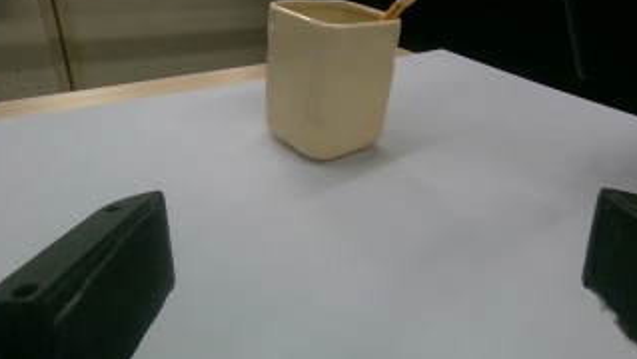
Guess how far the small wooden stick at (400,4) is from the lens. Around 32.3 cm.
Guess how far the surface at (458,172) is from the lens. Around 35.9 cm.
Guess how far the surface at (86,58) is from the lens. Around 140.1 cm.
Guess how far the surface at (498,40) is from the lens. Around 113.9 cm.
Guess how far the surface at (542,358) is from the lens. Around 20.9 cm.
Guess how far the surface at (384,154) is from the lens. Around 37.5 cm.
